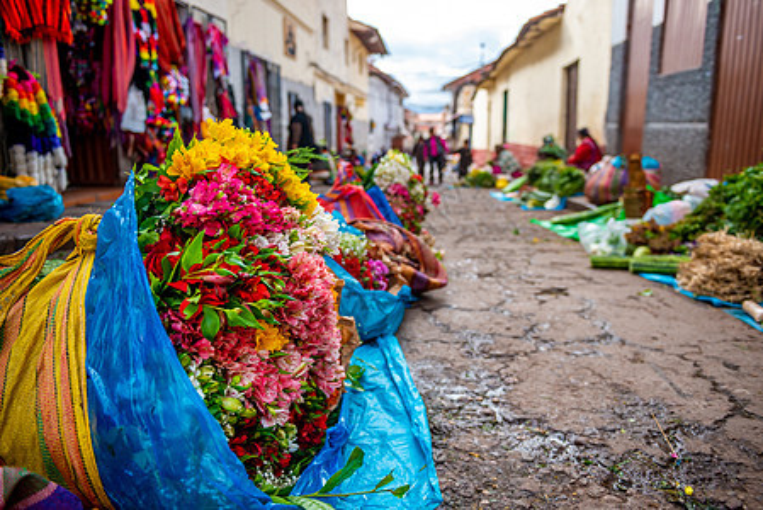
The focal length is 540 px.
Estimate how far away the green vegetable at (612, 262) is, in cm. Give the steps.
Opposite edges: (589, 261), (629, 262)
Physical span ~ 37.8 cm
Apparent span = sqrt((629 - 589)**2 + (262 - 261)**2) = 40 px
Depth = focal length * physical span / apparent span = 540 * 37.8 / 40 = 510.3 cm
